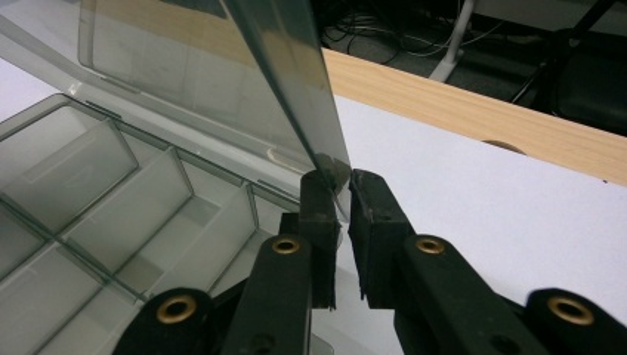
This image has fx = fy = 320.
1. Camera distance of the point at <19, 129>, in mm? Return JSON.
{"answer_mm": 185}
2. Check which of the point at <407, 108> and the point at <71, 272> is farther from the camera. Return JSON.
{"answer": "point at <407, 108>"}
3. Does the gap between the lens and the point at <89, 333> exceed 90 mm? Return JSON.
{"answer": true}
4. I need to know if the point at <389, 77> is closer than 200 mm to the camera. Return JSON.
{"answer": false}
5. How far is the point at <389, 77> away from the point at <19, 129>, in mm? Return JSON.
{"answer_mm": 292}
